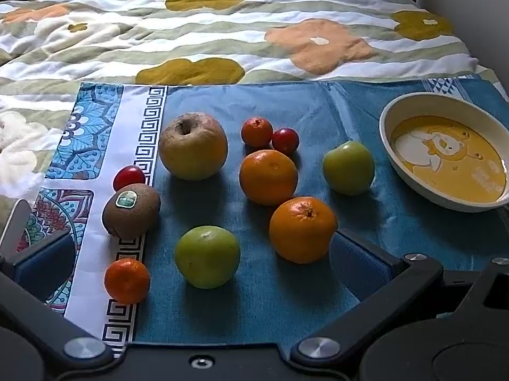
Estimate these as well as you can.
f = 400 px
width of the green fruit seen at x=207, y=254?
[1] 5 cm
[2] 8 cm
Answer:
1
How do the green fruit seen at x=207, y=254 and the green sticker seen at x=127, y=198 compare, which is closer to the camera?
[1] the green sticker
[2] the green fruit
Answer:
2
